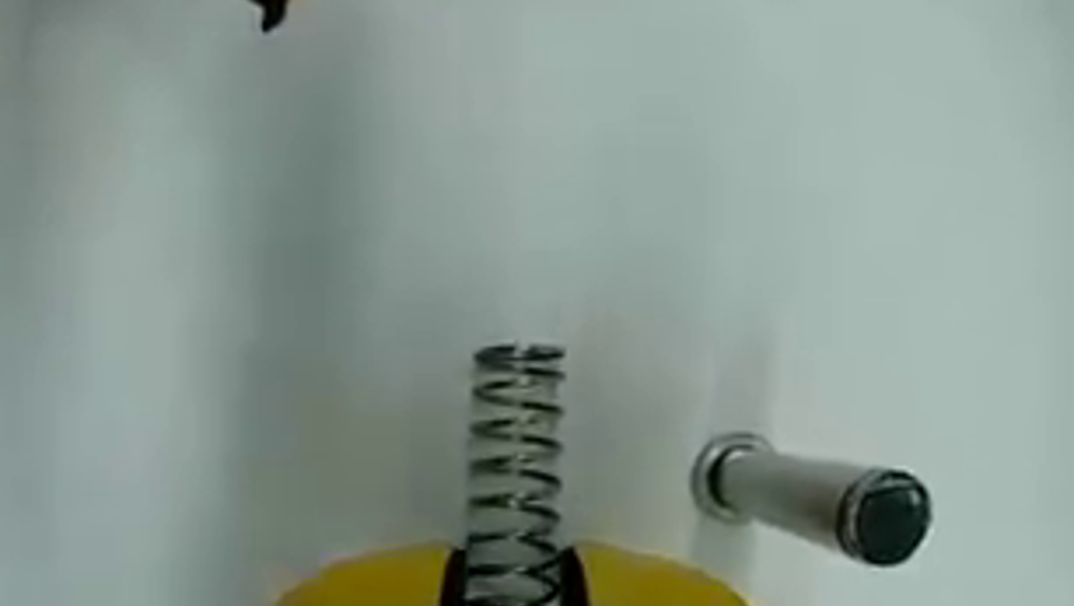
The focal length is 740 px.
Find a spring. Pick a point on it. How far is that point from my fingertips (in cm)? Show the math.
Where the fingertips would meet: pixel (507, 577), depth ≈ 12.5 cm
Spring: pixel (519, 471), depth ≈ 12.2 cm
Forward = object depth − fingertip depth = 12.2 − 12.5 = -0.3 cm
Right of the fingertips ≈ 0.2 cm
Down from the fingertips ≈ -2.2 cm
Total distance = √(forward² + right² + down²) = √((-0.3)² + 0.2² + (-2.2)²) = 2.2 cm
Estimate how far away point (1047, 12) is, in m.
0.147
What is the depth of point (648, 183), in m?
0.135
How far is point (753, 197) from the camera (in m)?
0.134
